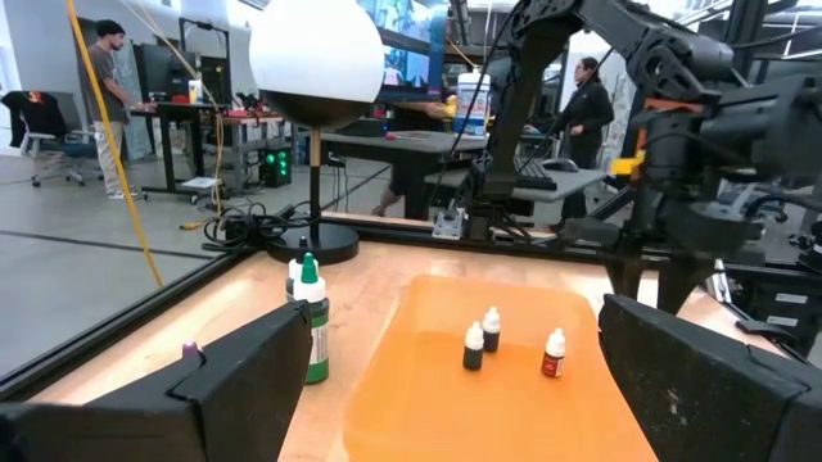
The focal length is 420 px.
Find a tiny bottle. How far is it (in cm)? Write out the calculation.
Pixel: (472, 354)
Opposite edges: (471, 370), (475, 321)
Size in the image = √((475 − 471)² + (370 − 321)²) = 49 px
Physical size ≈ 4.7 cm
Distance = focal length × physical size ÷ size in the image = 420 × 4.7 ÷ 49 = 40.3 cm
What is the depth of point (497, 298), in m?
0.455
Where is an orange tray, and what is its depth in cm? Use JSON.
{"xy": [434, 411], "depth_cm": 35.5}
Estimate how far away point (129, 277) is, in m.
2.391
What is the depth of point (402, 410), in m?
0.354
